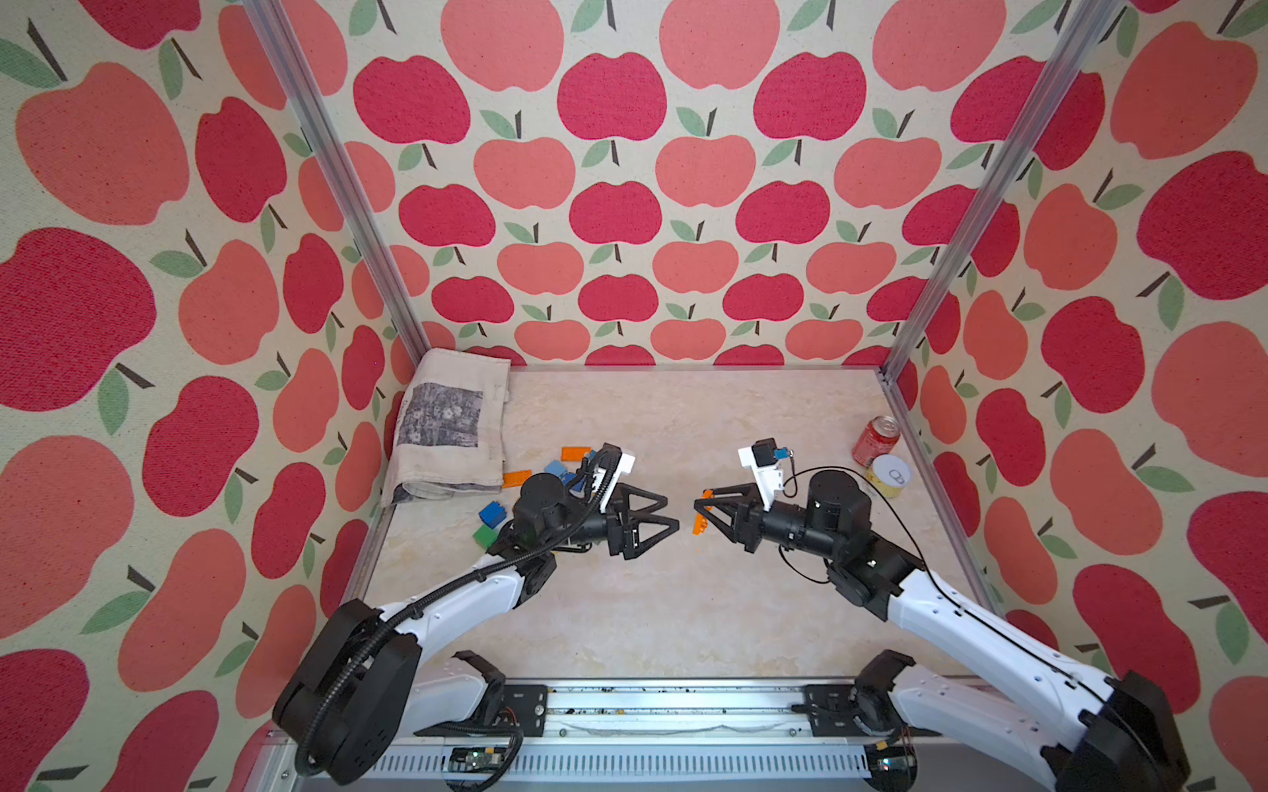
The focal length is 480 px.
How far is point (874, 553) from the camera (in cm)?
58.5
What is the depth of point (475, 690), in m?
0.63
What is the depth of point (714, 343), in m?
1.22
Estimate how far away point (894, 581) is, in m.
0.55
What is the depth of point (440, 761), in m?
0.72
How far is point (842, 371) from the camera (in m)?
1.26
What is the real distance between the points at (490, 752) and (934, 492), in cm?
97.4
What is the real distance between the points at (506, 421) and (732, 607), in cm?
64.2
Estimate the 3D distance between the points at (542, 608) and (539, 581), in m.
0.25
